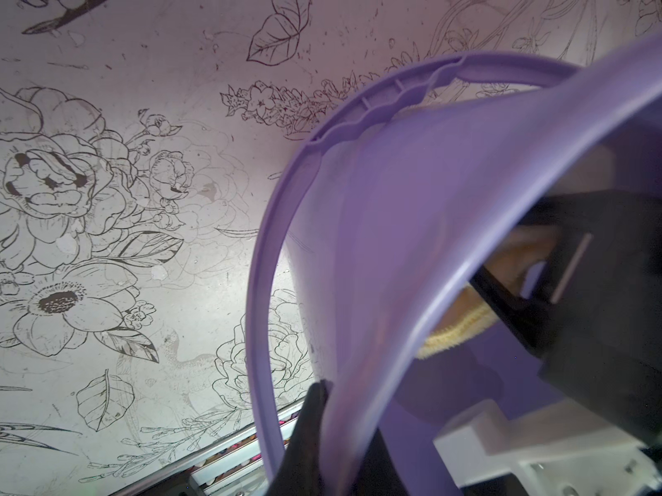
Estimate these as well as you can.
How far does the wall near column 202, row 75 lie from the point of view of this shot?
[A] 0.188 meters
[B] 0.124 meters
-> [A] 0.188 meters
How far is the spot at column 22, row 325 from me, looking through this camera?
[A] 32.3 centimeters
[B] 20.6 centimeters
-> [B] 20.6 centimeters
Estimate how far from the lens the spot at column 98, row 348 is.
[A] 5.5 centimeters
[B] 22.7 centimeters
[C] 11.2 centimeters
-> [B] 22.7 centimeters
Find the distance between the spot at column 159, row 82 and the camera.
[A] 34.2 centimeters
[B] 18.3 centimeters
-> [B] 18.3 centimeters
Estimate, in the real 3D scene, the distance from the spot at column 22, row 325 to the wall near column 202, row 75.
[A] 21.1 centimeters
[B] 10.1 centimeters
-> [A] 21.1 centimeters
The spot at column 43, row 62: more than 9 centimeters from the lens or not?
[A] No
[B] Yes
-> [B] Yes
